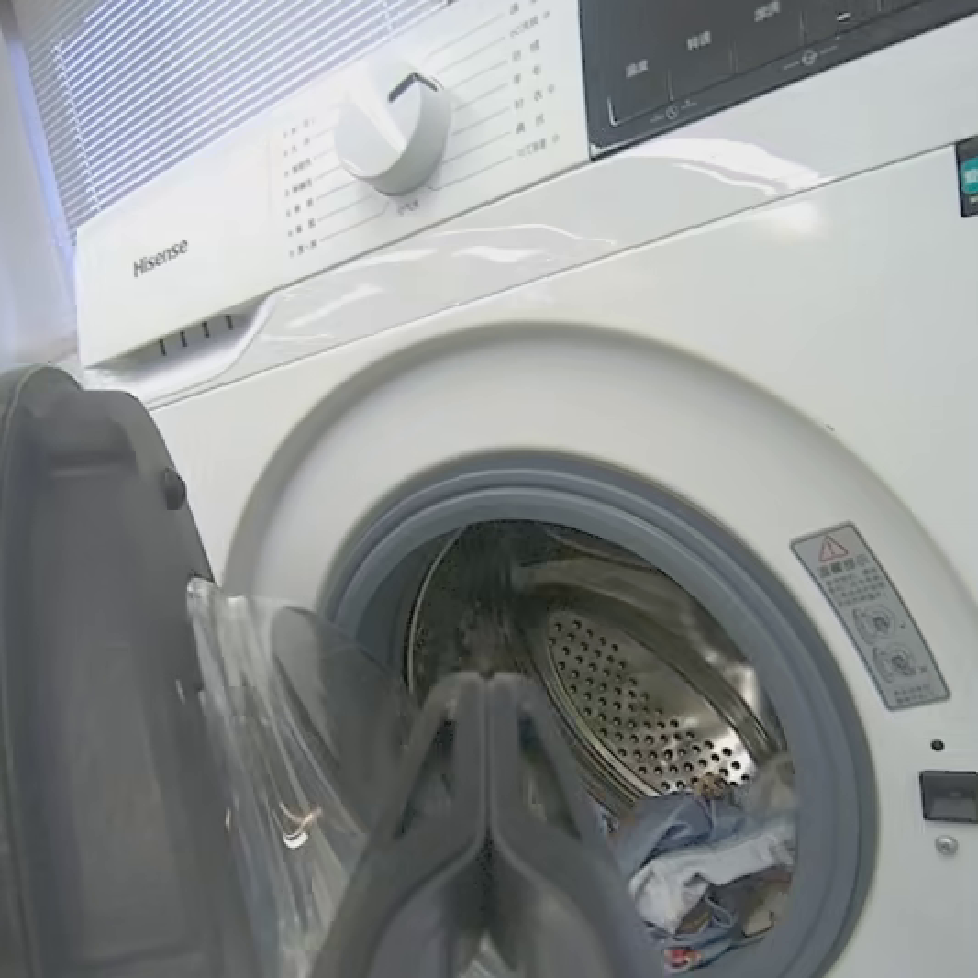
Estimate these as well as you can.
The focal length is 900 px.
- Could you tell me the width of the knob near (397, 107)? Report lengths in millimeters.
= 51
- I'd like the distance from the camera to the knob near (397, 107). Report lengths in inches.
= 15.5
